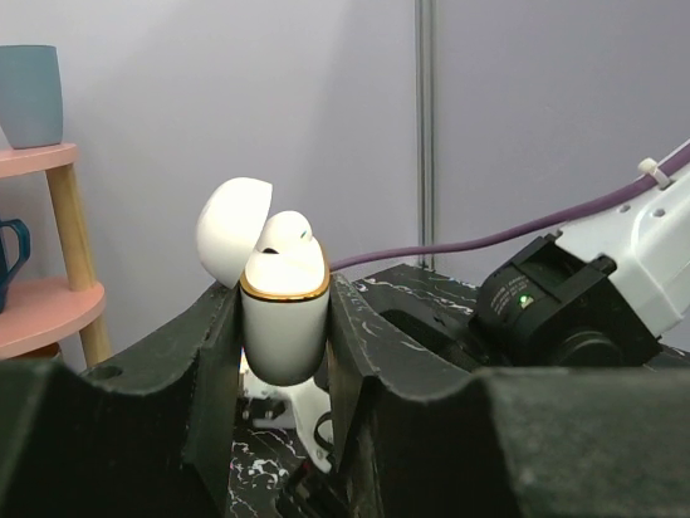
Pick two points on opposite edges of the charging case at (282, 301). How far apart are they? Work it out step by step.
Actual size ~ 5.2 cm
Opposite edges: (227, 181), (315, 370)
Size in the image = sqrt((315 - 227)**2 + (370 - 181)**2) = 208 px
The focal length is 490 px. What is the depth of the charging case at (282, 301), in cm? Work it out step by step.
Depth = focal length * actual size / size in the image = 490 * 5.2 / 208 = 12.2 cm
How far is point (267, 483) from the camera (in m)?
0.514
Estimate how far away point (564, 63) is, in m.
0.796
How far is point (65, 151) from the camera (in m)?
0.486
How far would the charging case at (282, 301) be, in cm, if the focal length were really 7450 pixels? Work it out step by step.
Depth = focal length * actual size / size in the image = 7450 * 5.2 / 208 = 186.2 cm
